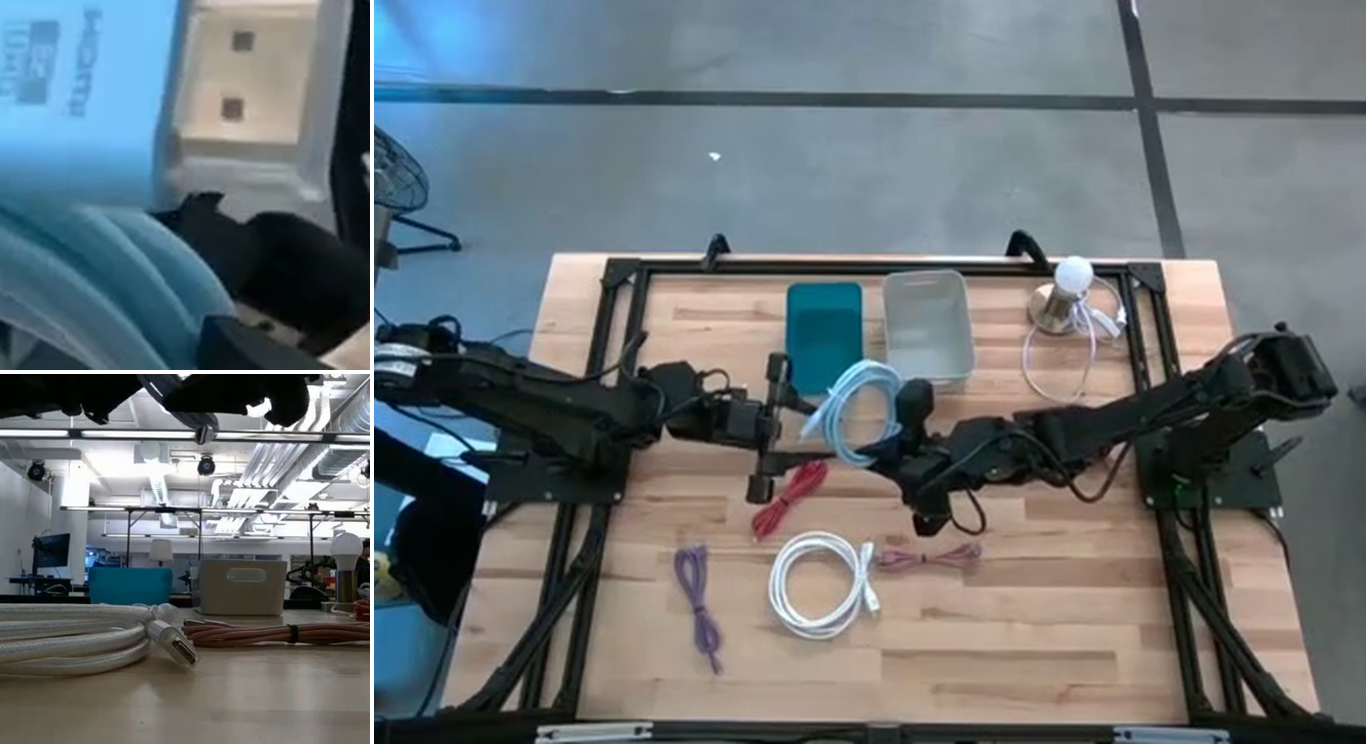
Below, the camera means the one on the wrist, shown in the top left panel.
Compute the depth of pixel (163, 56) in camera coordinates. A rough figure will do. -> 4 inches
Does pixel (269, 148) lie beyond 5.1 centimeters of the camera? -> yes
